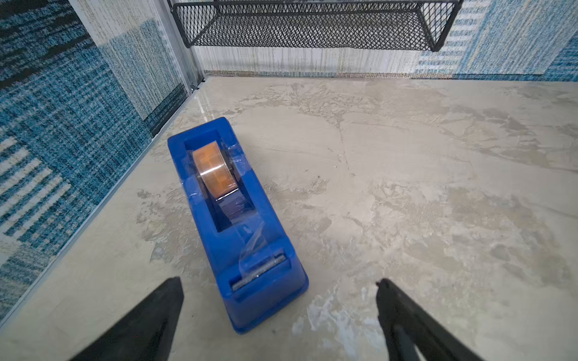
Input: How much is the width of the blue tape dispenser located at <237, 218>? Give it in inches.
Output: 2 inches
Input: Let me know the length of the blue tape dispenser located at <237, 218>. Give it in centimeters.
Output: 16 centimeters
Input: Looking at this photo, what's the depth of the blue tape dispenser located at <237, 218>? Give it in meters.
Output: 0.14 meters
